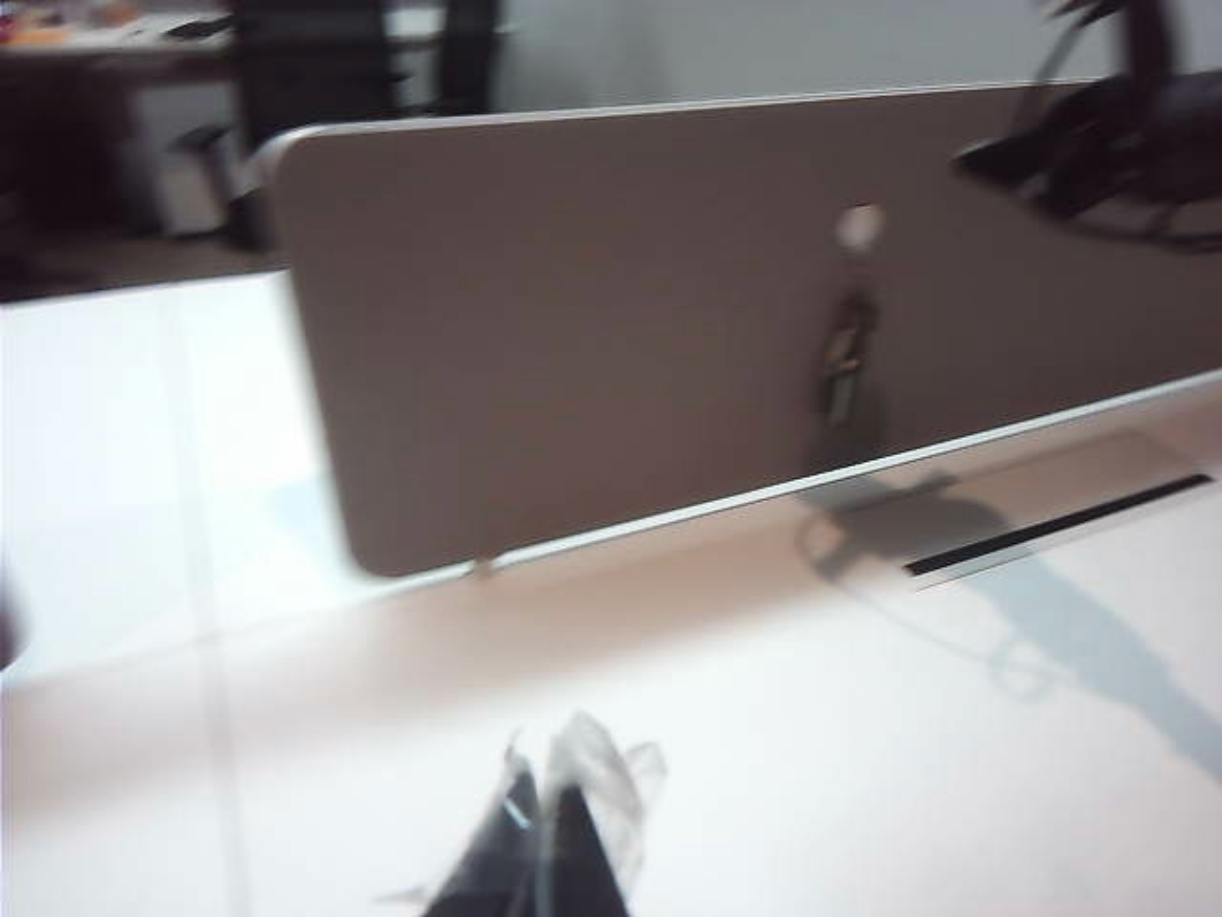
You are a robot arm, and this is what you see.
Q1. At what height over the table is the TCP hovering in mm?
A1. 372

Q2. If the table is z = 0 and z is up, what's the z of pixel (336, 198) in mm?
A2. 313

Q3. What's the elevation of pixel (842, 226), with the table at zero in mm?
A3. 260

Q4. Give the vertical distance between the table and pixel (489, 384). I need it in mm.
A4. 178

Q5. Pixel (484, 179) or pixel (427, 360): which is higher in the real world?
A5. pixel (484, 179)

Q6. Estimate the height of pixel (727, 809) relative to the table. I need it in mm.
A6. 0

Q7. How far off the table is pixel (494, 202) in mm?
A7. 303

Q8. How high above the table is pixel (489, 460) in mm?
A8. 114

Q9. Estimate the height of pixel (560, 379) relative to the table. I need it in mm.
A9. 172

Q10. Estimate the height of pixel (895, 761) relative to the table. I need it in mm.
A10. 0

